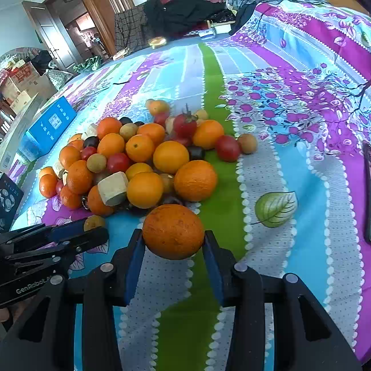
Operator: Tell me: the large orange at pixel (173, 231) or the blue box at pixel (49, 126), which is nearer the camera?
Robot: large orange
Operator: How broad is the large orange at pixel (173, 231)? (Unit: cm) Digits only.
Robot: 4.0
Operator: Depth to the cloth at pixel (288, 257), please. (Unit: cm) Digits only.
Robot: 10.7
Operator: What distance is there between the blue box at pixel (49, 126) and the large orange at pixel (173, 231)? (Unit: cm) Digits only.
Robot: 44.5
